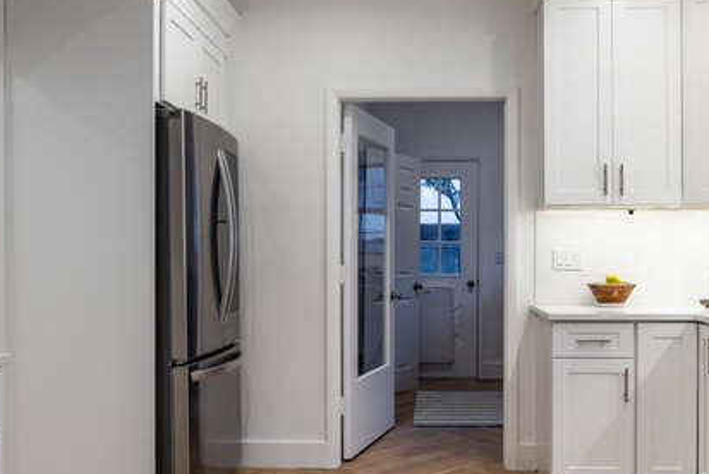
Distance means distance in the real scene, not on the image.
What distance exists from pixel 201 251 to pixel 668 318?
2.08 m

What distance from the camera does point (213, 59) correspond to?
12.5 ft

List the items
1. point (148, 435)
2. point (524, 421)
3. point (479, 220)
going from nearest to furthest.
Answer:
point (148, 435)
point (524, 421)
point (479, 220)

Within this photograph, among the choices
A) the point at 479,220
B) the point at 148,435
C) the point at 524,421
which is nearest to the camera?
the point at 148,435

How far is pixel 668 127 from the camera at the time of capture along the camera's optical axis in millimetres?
3483

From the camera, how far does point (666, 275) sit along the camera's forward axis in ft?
12.3

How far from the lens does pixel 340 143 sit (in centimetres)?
406

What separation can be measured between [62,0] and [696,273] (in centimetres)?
327

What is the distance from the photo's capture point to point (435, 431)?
4.71m

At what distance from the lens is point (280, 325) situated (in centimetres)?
399

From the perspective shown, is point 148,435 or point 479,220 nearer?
point 148,435

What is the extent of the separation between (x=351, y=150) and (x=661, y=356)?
6.54 ft

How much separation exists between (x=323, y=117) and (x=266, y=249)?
777 millimetres

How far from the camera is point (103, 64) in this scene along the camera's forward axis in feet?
10.2

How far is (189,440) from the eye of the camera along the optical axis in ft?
10.3

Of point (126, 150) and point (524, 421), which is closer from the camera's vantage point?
point (126, 150)

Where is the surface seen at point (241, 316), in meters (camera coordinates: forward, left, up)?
(3.96, 0.58, -0.43)

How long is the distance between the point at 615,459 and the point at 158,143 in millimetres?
2421

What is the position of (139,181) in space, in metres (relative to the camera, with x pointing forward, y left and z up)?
(3.07, 0.85, 0.22)

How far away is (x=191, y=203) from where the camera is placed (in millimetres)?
3182

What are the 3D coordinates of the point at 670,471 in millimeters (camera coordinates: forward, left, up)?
(3143, -1430, -1055)

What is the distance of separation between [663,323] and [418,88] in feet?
5.80
